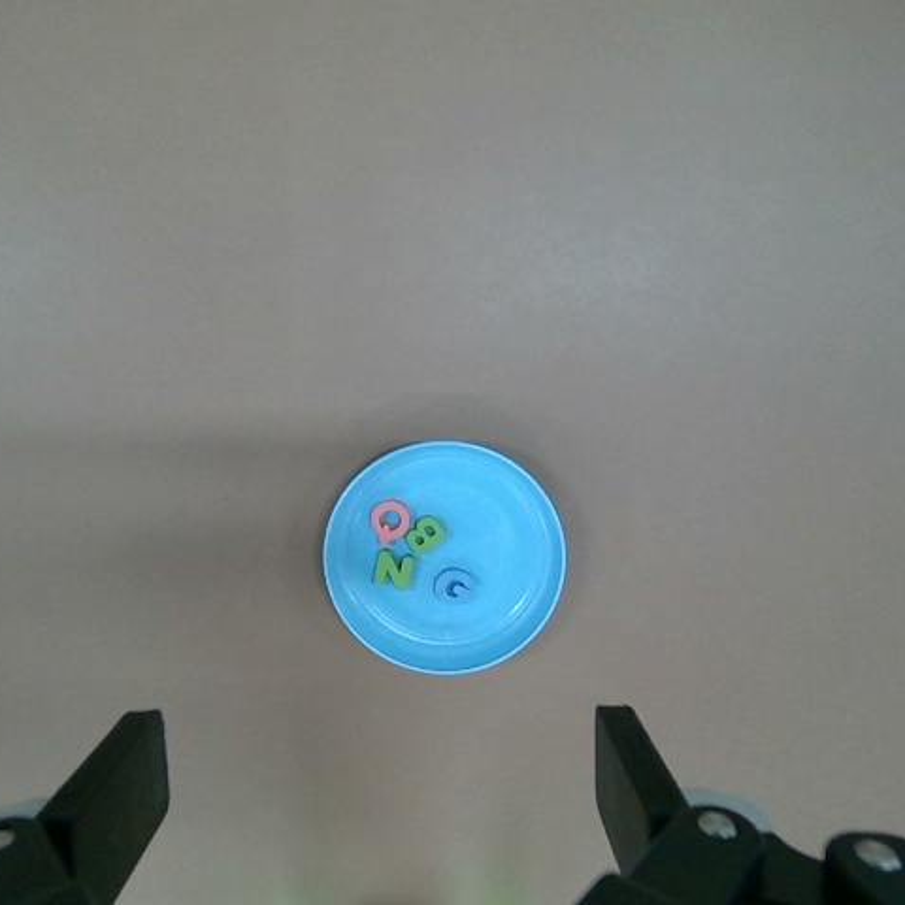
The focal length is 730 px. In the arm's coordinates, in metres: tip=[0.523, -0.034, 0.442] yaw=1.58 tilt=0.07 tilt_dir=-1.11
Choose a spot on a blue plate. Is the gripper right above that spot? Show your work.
Blue plate: at (444, 542)
Spot straight below the gripper: (444, 450)
Offset right in the picture ≈ -0.002 m
Offset up in the picture ≈ -0.079 m
Picture right, in the arm's axes = (cos(yaw), sin(yaw)) = (cos(1.58), sin(1.58)) = (-0.009, 1.000)
Picture up, in the arm's axes = (-sin(yaw), cos(yaw)) = (-1.000, -0.009)
Move = offset right · picture right + offset up · picture up = -0.002 · (-0.009, 1.000) + (-0.079) · (-1.000, -0.009) = (0.079, -0.001) m
New position = tip + move = (0.523, -0.034) + (0.079, -0.001) = (0.602, -0.035) m
Distance to move = √(0.079² + (-0.001)²) = 0.079 m
Lined up (within 0.02 m)? 0.079 ≥ 0.02, so no
